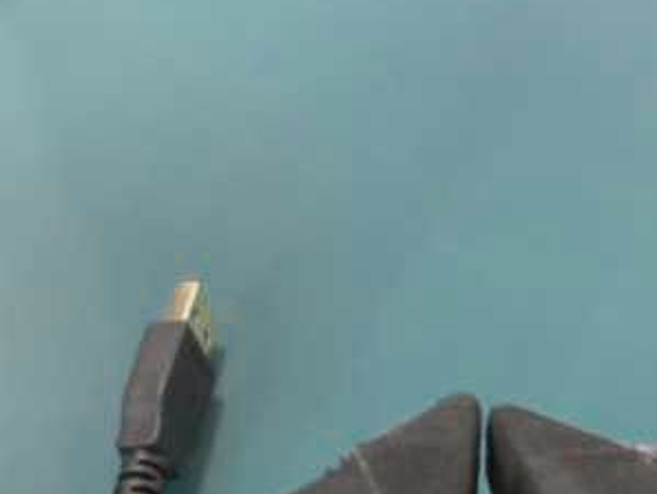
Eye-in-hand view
[request] Need depth of the surface at [147, 439] from the camera. Tell me briefly.
[reply] 242mm from the camera.
[request] Is the surface at [1, 379] less than 180mm away from where the picture was taken?
[reply] nope
[request] What's the range from the camera to the surface at [131, 147]? Answer in a sentence.
[reply] It's roughly 318mm from the lens.
[request] depth from camera for the surface at [178, 247]
Tell me briefly.
[reply] 301mm or so.
[request] What's the camera depth reading for the surface at [255, 472]? Tell me briefly.
[reply] 266mm.
[request] The surface at [492, 351]: more than 500mm from the lens or not?
[reply] nope
